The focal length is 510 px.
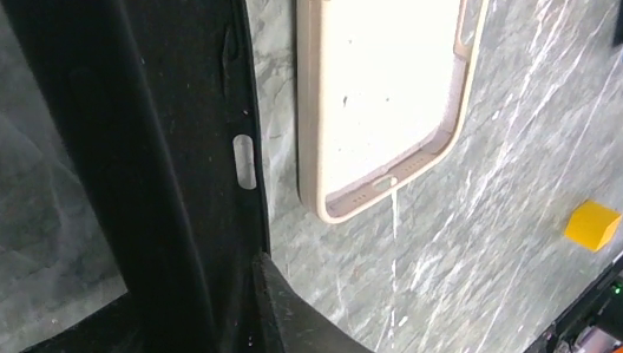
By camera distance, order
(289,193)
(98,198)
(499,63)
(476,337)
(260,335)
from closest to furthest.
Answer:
(98,198) → (260,335) → (289,193) → (499,63) → (476,337)

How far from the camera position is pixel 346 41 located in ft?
0.504

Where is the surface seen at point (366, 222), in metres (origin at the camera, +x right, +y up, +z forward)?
(0.022, -0.019, 0.217)

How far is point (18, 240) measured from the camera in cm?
11.2

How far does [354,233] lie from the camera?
8.45 inches

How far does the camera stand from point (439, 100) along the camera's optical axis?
20.4 centimetres

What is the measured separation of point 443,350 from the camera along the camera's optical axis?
36.5cm

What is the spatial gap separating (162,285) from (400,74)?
0.130 m

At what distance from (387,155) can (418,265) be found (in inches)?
3.70

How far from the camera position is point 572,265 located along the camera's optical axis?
50.7 cm

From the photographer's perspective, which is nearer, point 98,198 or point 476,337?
point 98,198

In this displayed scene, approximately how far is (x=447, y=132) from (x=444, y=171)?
0.035 m

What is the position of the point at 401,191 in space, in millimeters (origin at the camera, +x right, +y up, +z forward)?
(38, -7, 226)

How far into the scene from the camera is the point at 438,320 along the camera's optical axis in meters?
0.330

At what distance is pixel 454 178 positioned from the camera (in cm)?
25.5

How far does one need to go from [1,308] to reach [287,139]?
9.3 cm

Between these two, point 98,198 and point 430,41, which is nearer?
point 98,198

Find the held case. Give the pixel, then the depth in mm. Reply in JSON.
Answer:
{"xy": [145, 150], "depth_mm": 59}
